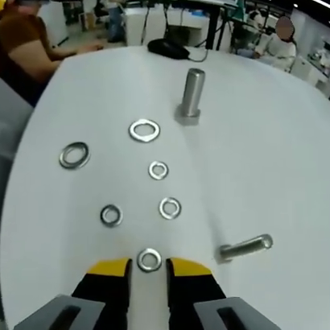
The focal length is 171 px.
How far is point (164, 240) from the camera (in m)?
0.13
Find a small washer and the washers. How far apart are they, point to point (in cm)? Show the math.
Small washer: pixel (150, 259), depth ≈ 12.3 cm
Washers: pixel (133, 130), depth ≈ 18.6 cm
Offset across the image ≈ 12.0 cm
Depth offset = 18.6 − 12.3 = 6.3 cm
Total distance = √(offset across the image² + depth offset²) = √(12.0² + 6.3²) = 13.6 cm
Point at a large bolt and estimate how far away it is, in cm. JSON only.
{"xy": [190, 92], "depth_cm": 15.9}
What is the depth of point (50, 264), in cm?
12.0
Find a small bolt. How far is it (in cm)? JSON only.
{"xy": [245, 245], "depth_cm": 8.5}
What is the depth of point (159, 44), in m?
0.30
